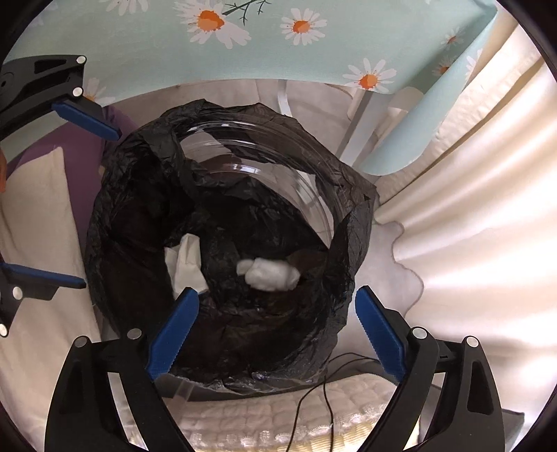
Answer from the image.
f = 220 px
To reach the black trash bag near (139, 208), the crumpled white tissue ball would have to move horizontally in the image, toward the left.
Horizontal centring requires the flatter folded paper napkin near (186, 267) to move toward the right.
